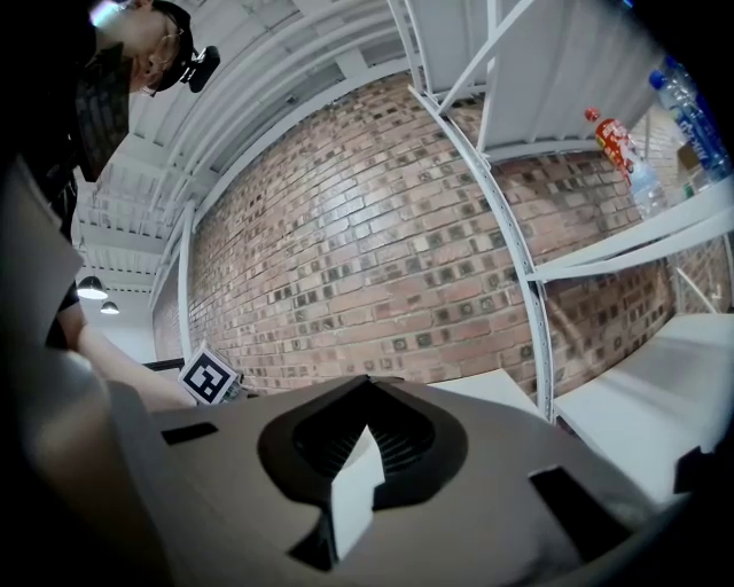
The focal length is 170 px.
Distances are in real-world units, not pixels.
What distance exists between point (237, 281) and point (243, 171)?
3.103 feet

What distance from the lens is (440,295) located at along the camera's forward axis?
51.9 centimetres

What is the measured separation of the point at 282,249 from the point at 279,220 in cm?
17.4

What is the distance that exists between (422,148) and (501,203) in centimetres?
38.7

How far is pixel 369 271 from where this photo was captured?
2.003ft

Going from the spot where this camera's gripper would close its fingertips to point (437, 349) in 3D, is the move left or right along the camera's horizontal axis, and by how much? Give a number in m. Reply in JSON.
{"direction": "right", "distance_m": 0.226}

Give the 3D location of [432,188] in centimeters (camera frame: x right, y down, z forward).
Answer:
(22.8, -36.5, 53.9)

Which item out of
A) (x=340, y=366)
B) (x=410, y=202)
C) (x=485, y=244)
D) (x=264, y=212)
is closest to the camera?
(x=485, y=244)

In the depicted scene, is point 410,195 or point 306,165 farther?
point 306,165

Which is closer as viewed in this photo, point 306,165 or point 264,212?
point 306,165

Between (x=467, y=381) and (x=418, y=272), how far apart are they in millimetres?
373

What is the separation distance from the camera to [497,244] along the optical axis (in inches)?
18.08

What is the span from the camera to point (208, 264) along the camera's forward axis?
1.17 metres

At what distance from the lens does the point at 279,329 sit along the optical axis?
766mm

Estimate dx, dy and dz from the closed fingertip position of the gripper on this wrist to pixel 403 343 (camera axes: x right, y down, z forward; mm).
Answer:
(122, 118, 448)

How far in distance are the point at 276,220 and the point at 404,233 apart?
2.236 ft

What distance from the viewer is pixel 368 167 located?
2.091ft

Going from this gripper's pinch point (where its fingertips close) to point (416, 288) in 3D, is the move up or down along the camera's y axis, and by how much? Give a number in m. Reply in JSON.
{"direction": "up", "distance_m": 0.064}

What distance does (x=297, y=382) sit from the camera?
71.3 centimetres

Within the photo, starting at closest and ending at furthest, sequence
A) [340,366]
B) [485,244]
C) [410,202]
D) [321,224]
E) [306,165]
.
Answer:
[485,244]
[410,202]
[340,366]
[321,224]
[306,165]

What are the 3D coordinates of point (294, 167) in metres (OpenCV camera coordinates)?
(-0.419, -0.700, 0.812)

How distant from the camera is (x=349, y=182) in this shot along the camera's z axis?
667mm

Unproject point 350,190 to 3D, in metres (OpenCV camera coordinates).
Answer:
(-0.075, -0.422, 0.662)

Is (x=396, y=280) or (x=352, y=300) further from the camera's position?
(x=352, y=300)

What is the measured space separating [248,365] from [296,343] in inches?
18.29

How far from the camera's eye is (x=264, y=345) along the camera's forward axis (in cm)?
80.7

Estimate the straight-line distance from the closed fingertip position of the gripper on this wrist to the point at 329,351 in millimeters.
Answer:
597
